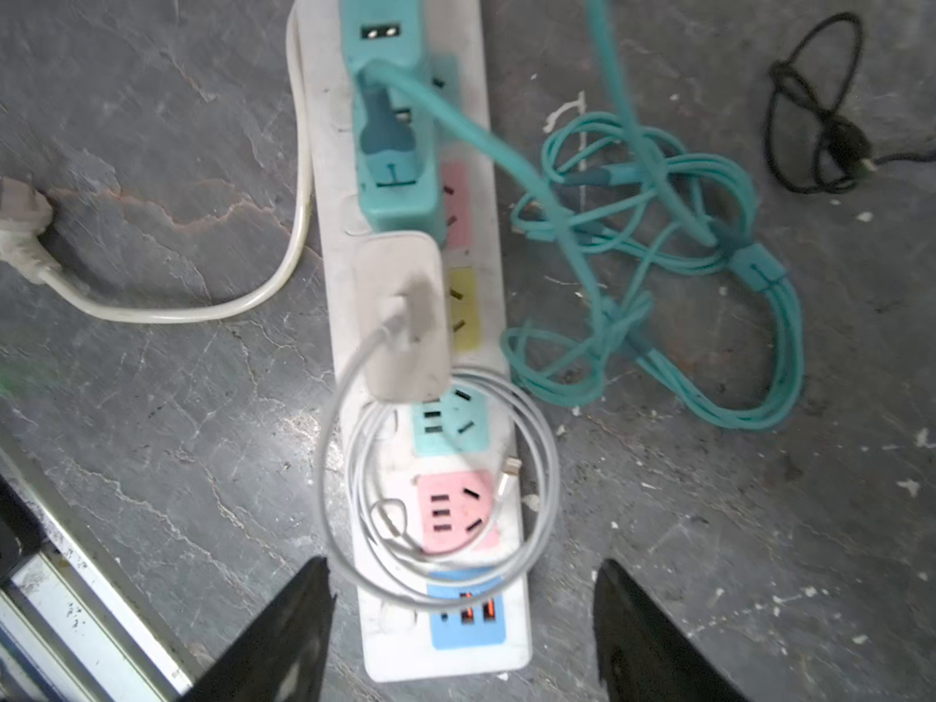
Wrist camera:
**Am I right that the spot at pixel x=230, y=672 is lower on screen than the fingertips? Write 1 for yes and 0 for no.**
1

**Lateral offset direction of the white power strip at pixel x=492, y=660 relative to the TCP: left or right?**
right

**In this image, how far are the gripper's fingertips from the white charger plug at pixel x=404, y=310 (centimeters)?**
6.4

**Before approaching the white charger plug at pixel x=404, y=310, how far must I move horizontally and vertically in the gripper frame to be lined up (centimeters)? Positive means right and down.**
(-1.6, -4.8)

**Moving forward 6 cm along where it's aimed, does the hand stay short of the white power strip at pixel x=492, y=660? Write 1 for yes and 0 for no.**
0

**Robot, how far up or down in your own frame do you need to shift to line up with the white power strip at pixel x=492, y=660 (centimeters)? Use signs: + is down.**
+11.3

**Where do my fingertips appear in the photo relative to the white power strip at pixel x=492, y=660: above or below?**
above

